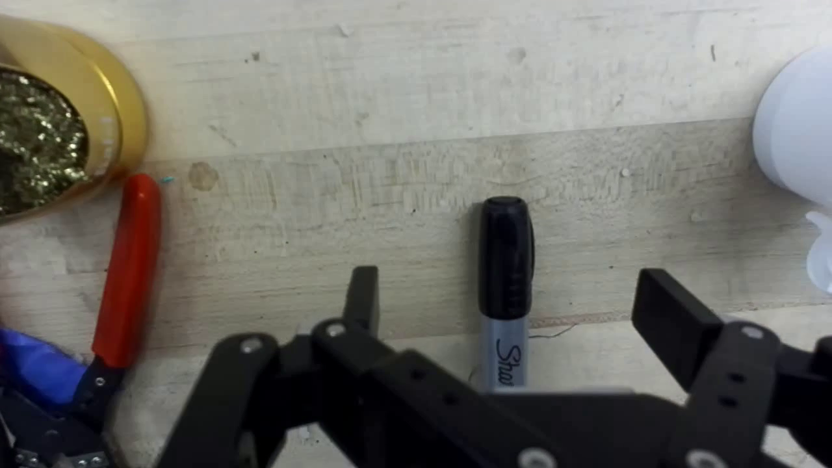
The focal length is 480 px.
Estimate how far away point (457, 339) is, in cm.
23.0
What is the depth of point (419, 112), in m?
0.20
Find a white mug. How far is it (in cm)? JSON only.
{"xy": [800, 133], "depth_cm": 17.8}
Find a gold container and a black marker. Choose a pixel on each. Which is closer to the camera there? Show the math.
Gold container: pixel (127, 116), depth: about 17.5 cm
Black marker: pixel (506, 279), depth: about 19.7 cm
Compare the depths: 17.5 < 19.7
Closer to the camera: gold container
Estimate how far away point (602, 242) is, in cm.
21.7
